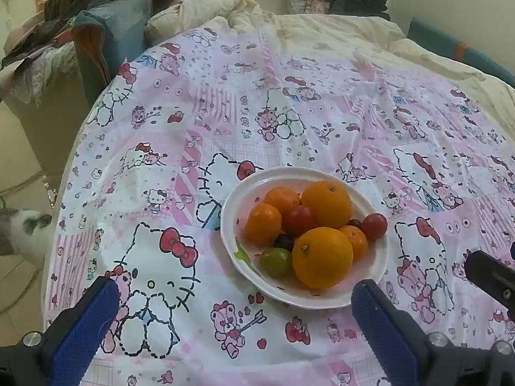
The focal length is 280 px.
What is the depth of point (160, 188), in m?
0.32
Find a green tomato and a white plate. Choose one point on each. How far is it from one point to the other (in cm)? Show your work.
Green tomato: at (275, 261), depth ≈ 27.1 cm
White plate: at (226, 222), depth ≈ 29.7 cm
Offset across the image ≈ 6.2 cm
Depth offset = 29.7 - 27.1 = 2.6 cm
Total distance = √(offset across the image² + depth offset²) = √(6.2² + 2.6²) = 6.7 cm
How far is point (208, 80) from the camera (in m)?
0.52
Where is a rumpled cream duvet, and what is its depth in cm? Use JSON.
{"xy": [322, 26], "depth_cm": 106.9}
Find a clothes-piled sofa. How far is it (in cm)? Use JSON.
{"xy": [98, 26], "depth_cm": 34.5}
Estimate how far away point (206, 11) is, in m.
0.78
